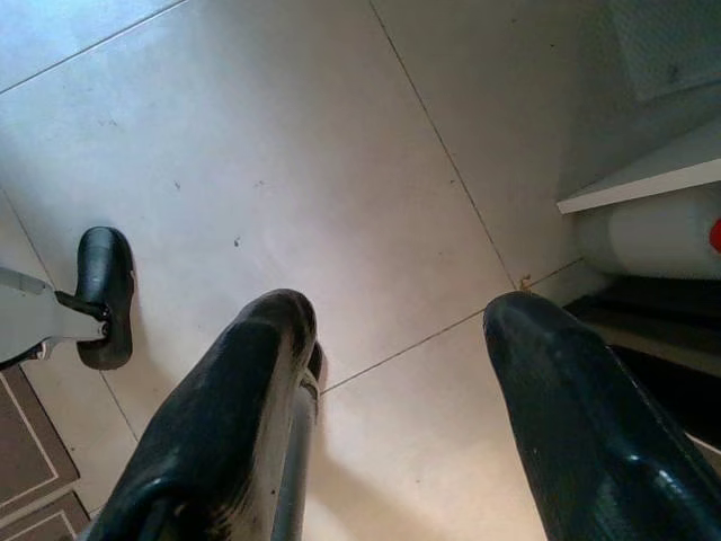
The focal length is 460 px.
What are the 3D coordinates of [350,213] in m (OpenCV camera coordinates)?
(-0.015, -0.076, 0.648)

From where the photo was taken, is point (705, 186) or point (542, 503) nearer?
point (542, 503)

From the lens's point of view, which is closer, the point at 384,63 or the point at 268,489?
the point at 268,489

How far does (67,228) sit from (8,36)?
26.2 cm

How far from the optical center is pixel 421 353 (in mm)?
668

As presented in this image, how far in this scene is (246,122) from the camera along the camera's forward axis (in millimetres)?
629

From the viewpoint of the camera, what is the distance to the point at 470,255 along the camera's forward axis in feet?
2.181

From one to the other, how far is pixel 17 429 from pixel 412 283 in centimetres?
58.2

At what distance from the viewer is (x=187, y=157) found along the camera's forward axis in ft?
2.062

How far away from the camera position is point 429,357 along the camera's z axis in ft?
2.199

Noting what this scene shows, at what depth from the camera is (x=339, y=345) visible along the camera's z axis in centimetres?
65.8

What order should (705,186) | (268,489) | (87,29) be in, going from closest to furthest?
(268,489), (705,186), (87,29)

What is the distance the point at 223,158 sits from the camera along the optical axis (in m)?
0.631

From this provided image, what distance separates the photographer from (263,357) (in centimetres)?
6.9

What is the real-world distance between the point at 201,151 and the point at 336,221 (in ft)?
0.691

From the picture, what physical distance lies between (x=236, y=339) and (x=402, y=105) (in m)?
0.623

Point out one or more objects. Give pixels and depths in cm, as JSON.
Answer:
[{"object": "small black caster wheel", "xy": [105, 294], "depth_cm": 59.8}]

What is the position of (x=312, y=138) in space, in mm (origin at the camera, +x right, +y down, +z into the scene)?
(-68, -181, 637)
